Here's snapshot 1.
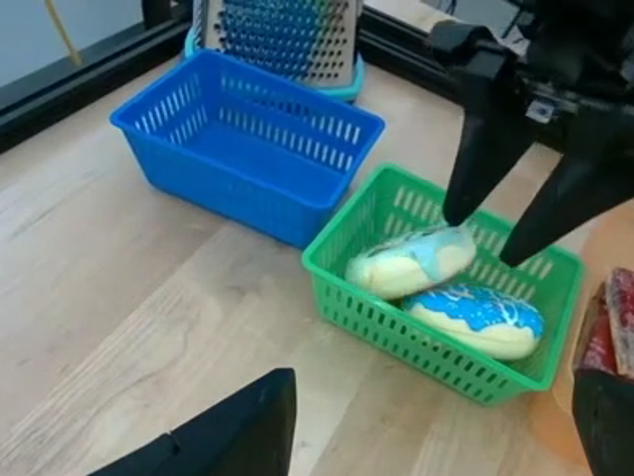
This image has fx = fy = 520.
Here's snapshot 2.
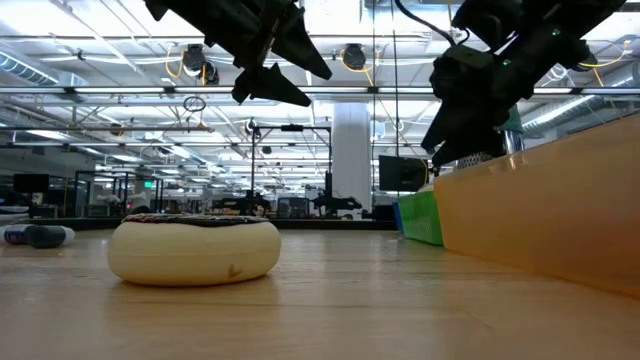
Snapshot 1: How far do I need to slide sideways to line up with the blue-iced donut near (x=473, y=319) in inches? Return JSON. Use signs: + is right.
{"right_in": 1.5}
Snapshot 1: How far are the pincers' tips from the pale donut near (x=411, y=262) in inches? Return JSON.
{"value_in": 7.4}
